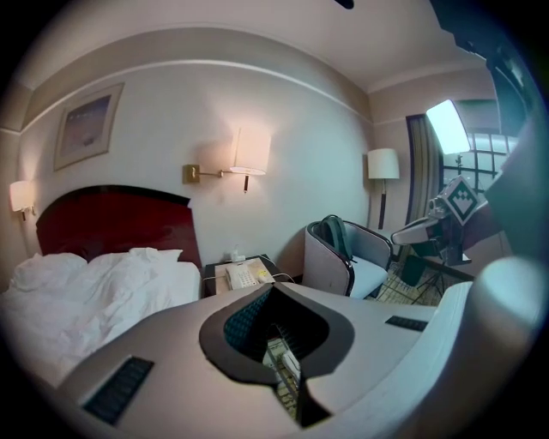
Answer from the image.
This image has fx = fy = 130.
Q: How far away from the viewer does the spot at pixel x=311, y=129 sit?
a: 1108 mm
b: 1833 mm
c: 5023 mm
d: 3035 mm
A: a: 1108 mm
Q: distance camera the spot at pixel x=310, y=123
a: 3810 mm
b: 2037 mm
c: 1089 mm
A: c: 1089 mm
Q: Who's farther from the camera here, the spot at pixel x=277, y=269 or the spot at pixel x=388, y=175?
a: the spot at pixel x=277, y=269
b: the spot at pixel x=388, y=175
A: b: the spot at pixel x=388, y=175
